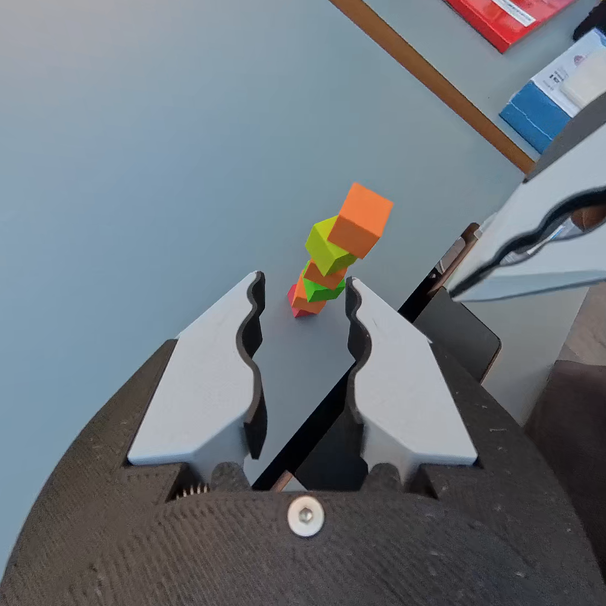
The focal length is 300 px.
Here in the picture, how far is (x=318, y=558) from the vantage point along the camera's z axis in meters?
0.045

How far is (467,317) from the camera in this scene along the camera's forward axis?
340mm

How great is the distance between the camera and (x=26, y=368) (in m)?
0.231

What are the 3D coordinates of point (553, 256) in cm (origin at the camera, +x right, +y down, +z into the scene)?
(11.8, -2.2, 14.0)

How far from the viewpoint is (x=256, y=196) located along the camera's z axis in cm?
33.3

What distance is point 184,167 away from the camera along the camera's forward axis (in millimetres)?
324

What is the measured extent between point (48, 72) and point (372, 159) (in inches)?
14.25

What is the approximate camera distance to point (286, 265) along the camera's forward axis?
1.021 feet

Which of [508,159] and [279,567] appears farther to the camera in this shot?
[508,159]

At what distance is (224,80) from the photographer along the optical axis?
0.381 meters

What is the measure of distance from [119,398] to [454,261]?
15.35 inches

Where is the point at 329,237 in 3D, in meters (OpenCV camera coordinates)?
(0.016, -0.038, 0.175)

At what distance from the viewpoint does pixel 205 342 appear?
0.094 meters

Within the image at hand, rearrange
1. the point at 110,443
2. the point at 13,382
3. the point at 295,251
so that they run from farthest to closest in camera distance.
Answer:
the point at 295,251, the point at 13,382, the point at 110,443

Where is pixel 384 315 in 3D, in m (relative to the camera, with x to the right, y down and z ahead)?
(0.029, 0.004, 0.106)

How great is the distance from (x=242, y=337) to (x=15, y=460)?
0.232 meters

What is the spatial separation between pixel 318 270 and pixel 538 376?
310 mm

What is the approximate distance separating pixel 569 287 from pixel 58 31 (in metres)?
0.530

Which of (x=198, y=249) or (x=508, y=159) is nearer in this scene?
(x=198, y=249)

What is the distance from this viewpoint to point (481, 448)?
0.206ft

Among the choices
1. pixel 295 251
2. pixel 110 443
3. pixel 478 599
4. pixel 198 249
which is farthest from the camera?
pixel 295 251

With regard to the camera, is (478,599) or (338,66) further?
(338,66)

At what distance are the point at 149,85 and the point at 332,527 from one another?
17.60 inches
